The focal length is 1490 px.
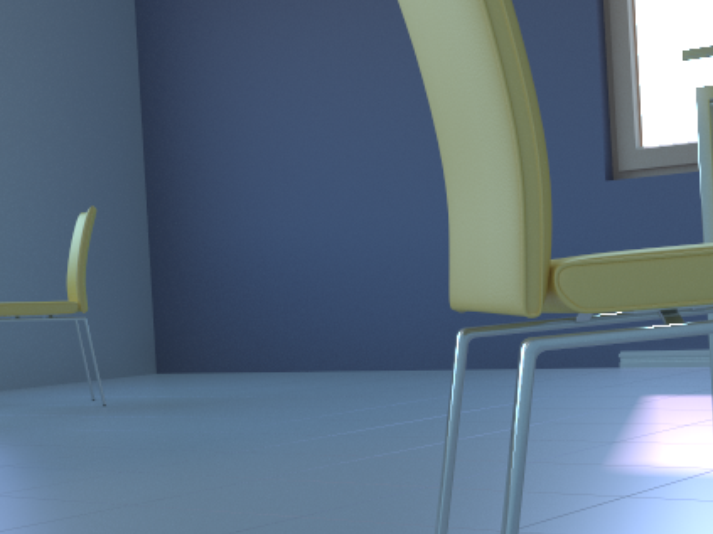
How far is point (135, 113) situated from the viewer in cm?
724

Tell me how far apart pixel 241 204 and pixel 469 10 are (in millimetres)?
5780

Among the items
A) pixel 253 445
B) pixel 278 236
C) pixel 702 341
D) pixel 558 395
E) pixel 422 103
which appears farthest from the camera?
pixel 278 236

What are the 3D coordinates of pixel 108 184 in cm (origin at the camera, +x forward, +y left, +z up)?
(708, 118, 39)

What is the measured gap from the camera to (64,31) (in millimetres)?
6913

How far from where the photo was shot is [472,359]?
242 inches

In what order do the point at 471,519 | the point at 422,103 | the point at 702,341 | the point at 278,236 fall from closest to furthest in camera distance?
the point at 471,519 < the point at 702,341 < the point at 422,103 < the point at 278,236

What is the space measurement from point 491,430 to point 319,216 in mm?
3105

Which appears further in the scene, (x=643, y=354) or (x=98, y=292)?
(x=98, y=292)

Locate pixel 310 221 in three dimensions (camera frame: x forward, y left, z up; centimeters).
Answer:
(664, 20, 20)

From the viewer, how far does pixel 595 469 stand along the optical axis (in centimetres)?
278

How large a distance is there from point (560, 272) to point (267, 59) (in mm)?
5760

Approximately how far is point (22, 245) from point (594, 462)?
426 centimetres

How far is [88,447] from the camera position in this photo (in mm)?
3713

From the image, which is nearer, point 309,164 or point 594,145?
point 594,145

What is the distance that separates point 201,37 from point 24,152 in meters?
1.01

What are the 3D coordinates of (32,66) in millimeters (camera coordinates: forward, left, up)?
(6747, 1471, 911)

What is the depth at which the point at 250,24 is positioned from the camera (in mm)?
6828

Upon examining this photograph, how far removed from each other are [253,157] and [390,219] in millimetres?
824

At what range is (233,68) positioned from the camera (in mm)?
6896

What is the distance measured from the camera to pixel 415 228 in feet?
20.7

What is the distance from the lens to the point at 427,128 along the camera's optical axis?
246 inches

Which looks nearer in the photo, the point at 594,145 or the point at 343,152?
the point at 594,145
